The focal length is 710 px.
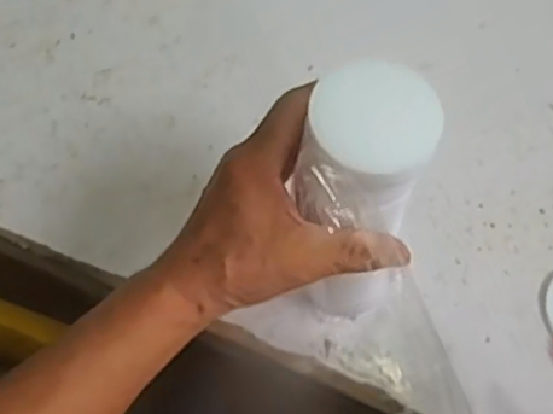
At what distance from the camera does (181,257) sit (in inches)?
13.75

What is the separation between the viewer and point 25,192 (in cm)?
49.5

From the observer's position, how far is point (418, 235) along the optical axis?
0.490 meters

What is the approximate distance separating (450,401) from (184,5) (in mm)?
351

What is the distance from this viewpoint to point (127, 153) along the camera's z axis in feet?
1.666

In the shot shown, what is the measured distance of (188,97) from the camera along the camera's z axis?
525 millimetres

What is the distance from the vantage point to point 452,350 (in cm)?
46.5

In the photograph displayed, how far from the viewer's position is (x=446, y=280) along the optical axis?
1.578ft

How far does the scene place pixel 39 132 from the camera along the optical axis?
1.685 ft

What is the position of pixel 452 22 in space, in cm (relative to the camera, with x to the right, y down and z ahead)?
(14.4, -15.2, 56.2)

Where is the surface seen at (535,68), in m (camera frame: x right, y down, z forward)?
(0.204, -0.110, 0.546)

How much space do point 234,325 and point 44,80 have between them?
23.7cm

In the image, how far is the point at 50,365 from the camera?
0.328 m

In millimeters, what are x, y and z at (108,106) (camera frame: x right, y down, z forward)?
(-126, -76, 522)

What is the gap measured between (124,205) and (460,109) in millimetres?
260
